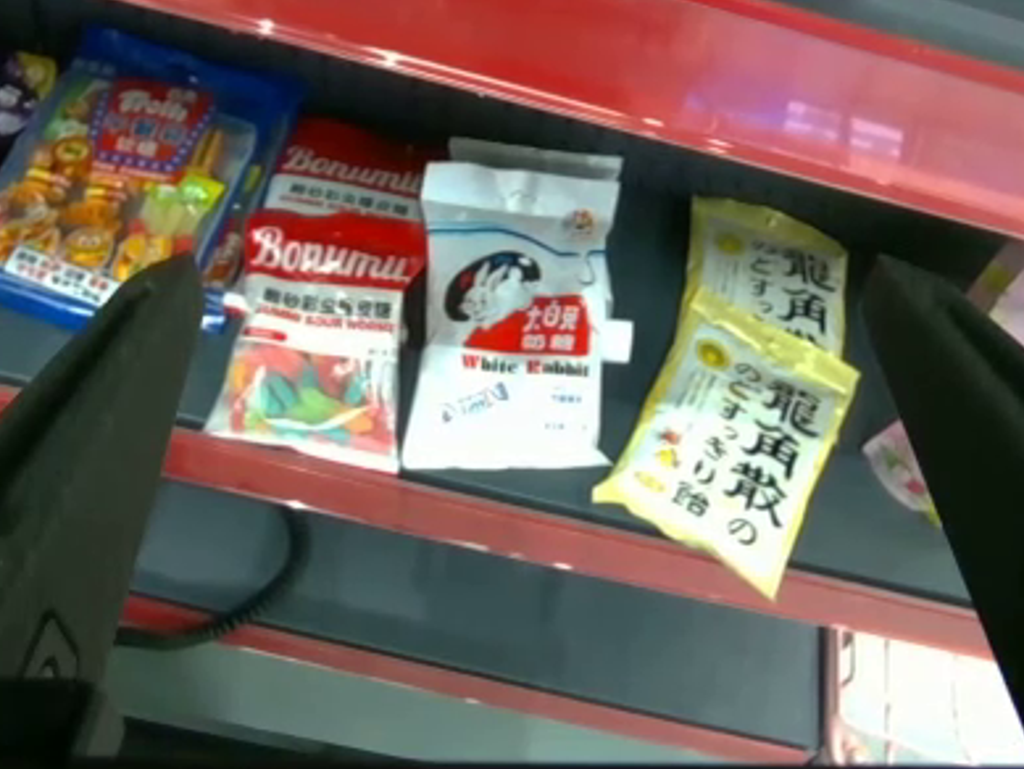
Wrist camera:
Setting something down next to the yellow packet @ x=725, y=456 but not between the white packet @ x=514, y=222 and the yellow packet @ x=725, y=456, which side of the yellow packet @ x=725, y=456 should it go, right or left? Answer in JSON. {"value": "right"}
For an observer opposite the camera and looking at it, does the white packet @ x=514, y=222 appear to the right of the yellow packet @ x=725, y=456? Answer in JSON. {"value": "yes"}
